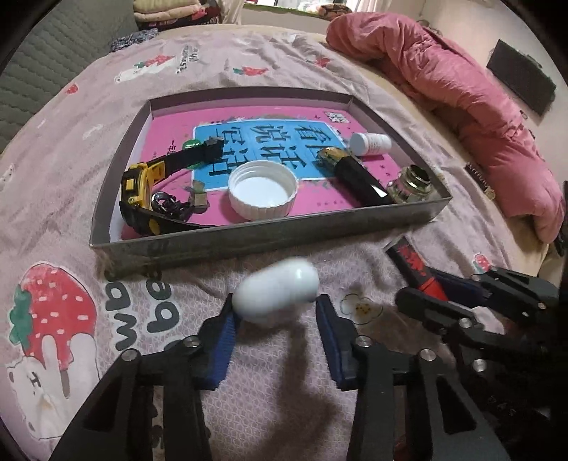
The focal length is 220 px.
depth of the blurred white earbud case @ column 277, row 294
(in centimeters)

around 10.4 cm

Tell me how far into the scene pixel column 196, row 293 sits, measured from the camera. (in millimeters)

around 131 mm

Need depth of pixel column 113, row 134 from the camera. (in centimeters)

around 19.2 cm

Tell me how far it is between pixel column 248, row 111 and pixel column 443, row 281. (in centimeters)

around 28.0 cm

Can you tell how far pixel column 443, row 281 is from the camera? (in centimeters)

around 11.6 cm

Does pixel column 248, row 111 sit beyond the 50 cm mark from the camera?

no

